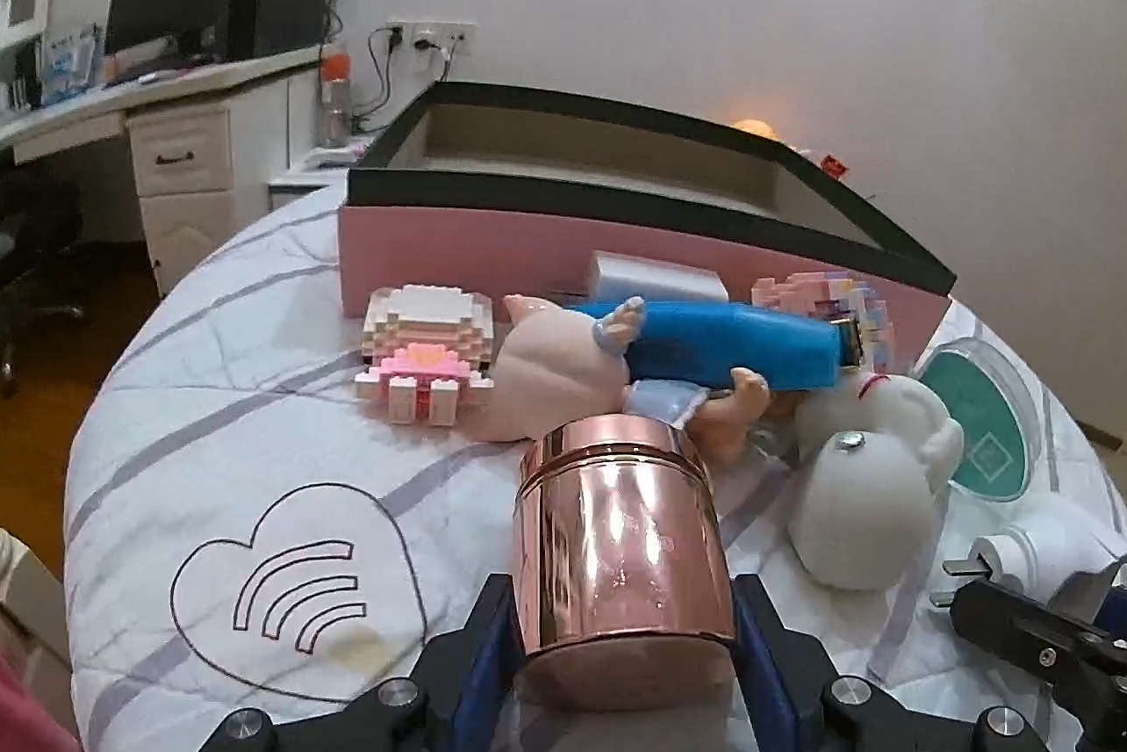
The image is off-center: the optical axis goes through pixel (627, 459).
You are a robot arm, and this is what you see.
Where would the shiny copper canister be in the camera's coordinate system (x forward, y right, z up)? Give x, y, z in inches.
(3.6, 0.0, -1.1)

where is the blue tube relative to the camera? answer as x, y, z in inches, using x forward, y right, z up.
(6.0, 0.8, 1.2)

